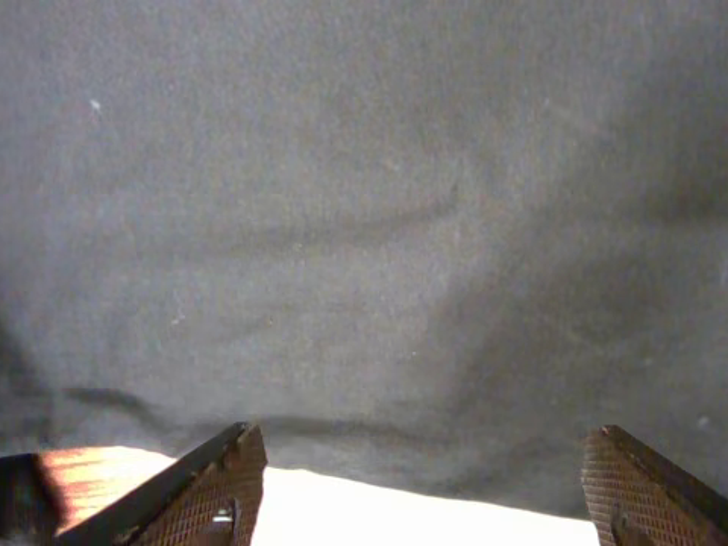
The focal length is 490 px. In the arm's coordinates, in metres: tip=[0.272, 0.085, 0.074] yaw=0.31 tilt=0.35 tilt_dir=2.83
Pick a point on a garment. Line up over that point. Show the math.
Garment: at (429, 232)
Where the gripper would land: (491, 319)
Offset right in the picture ≈ -0.023 m
Offset up in the picture ≈ 0.029 m
Picture right, in the arm's axes = (cos(yaw), sin(yaw)) = (cos(0.31), sin(0.31)) = (0.952, 0.305)
Picture up, in the arm's axes = (-sin(yaw), cos(yaw)) = (-0.305, 0.952)
Move = offset right × picture right + offset up × picture up = -0.023 × (0.952, 0.305) + 0.029 × (-0.305, 0.952) = (-0.031, 0.021) m
Target = tip + move = (0.272, 0.085) + (-0.031, 0.021) = (0.241, 0.106) m
Distance to move = √((-0.031)² + 0.021²) = 0.037 m
Already lined up (within 0.02 m)? 0.037 ≥ 0.02, so no
